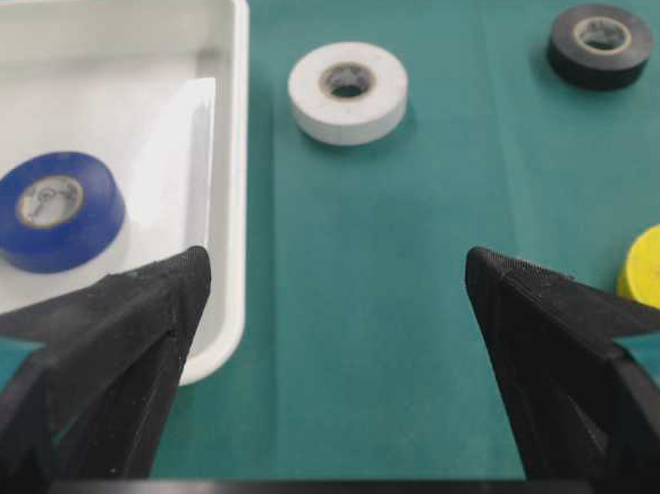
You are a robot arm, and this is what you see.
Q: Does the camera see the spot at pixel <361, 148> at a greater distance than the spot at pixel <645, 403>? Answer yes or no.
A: Yes.
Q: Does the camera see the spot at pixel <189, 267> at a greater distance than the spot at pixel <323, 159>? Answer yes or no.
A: No.
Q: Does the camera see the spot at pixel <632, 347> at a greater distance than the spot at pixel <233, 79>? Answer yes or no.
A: No.
